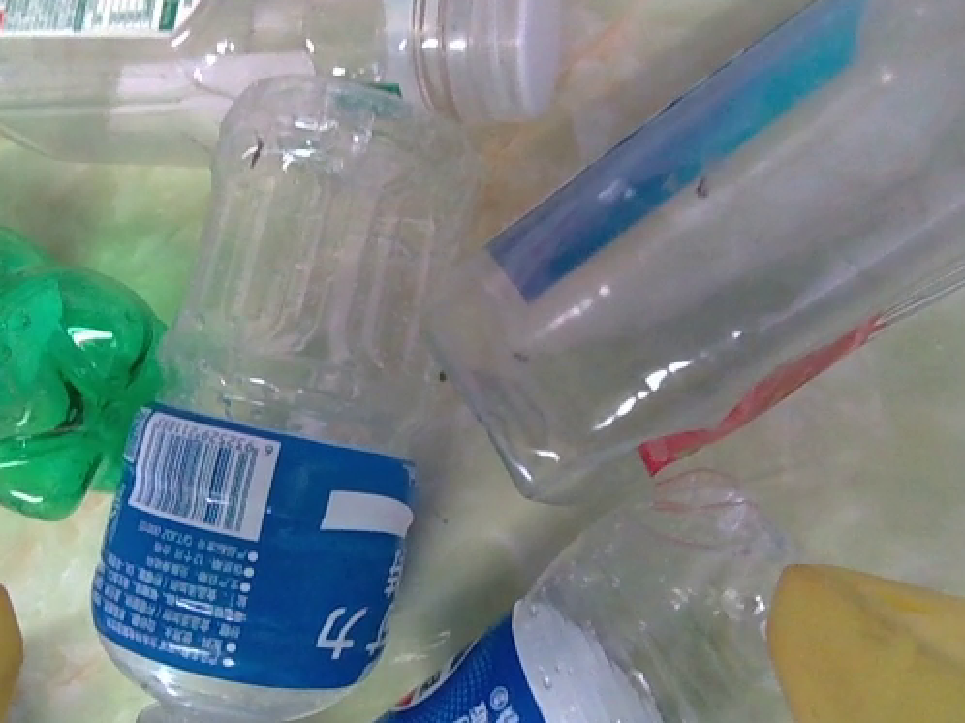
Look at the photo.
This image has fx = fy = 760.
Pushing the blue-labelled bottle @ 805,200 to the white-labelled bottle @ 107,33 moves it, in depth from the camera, farther
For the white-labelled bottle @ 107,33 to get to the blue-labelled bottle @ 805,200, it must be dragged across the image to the right.
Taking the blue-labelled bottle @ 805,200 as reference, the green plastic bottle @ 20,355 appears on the left side in the photo.
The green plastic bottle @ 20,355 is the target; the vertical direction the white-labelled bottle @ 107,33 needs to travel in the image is down.
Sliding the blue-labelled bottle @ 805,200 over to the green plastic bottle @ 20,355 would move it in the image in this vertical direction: down.
